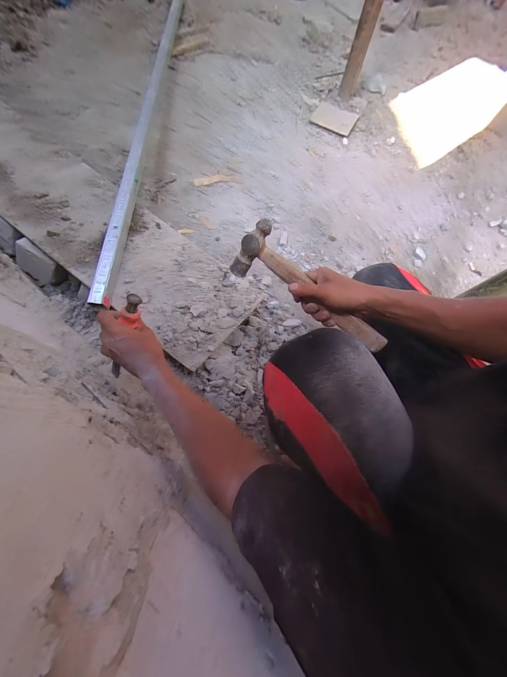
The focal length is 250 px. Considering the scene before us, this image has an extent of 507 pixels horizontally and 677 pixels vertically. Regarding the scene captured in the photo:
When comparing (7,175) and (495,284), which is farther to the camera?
(7,175)

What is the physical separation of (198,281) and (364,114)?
3.398ft

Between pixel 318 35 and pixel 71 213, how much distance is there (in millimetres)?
1496

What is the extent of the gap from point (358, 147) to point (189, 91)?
73.8cm

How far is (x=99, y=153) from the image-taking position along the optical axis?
0.929 metres

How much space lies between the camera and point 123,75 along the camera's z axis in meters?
1.044

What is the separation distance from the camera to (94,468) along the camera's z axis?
0.658 ft

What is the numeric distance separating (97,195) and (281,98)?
2.899ft

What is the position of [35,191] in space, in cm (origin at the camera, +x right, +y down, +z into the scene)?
(-61.2, -41.3, 69.7)

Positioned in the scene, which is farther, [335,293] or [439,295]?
[439,295]

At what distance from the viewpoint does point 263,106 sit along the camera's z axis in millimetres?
1054

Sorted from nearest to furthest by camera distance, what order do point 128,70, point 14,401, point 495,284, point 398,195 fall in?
1. point 14,401
2. point 495,284
3. point 398,195
4. point 128,70

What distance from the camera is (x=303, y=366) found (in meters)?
0.234

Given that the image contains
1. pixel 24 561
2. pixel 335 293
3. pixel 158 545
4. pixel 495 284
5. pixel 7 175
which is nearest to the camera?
pixel 24 561

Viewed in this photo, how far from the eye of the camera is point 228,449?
0.313 metres

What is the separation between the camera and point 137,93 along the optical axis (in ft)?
3.393

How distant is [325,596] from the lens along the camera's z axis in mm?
156

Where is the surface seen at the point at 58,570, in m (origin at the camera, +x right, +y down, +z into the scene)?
(-0.095, 0.113, 0.120)

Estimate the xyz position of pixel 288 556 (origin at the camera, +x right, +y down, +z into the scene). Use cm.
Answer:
(2.6, 16.2, 18.5)

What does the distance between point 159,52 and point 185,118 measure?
439mm

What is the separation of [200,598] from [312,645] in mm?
96

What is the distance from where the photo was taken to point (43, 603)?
105 millimetres
